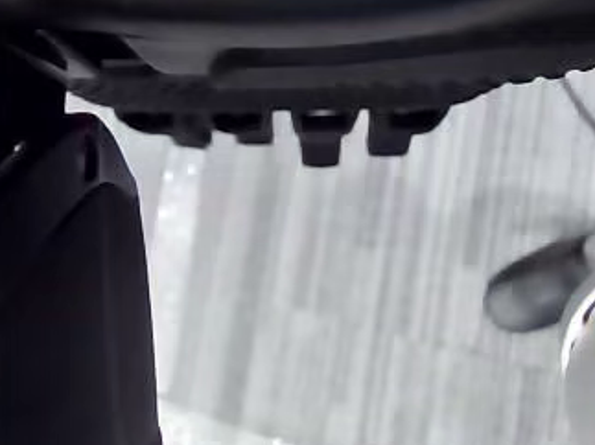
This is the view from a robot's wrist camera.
Q1. At what distance from the camera does pixel (253, 232) appear, in m? Just the number.
A1. 0.645

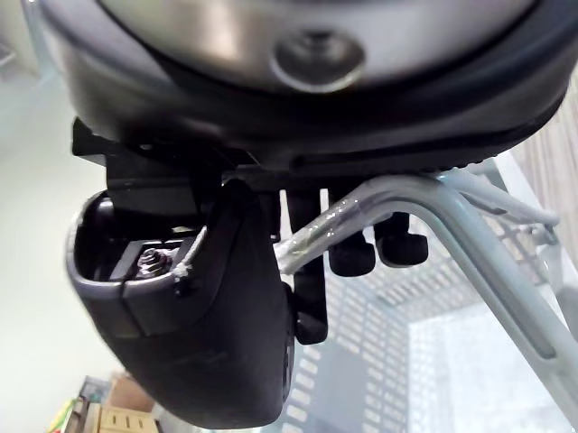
Q2. At what distance from the camera does pixel (400, 355) appear, in m? Just the number.
A2. 0.324

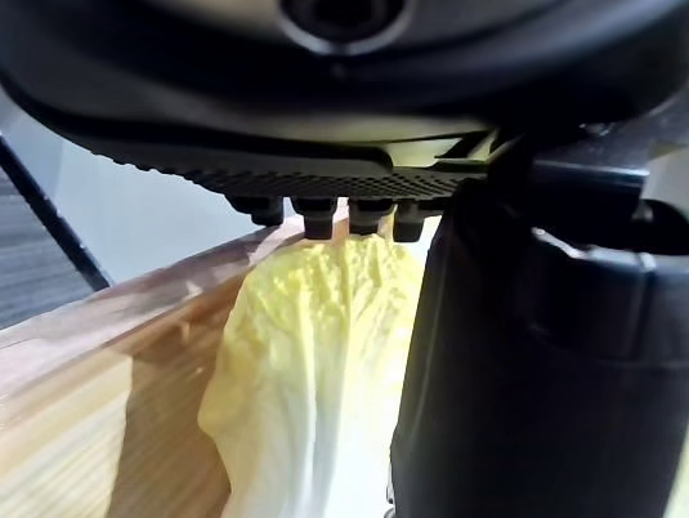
Q3. At what distance from the camera does pixel (110, 304) appear, in m? Just the number.
A3. 0.114

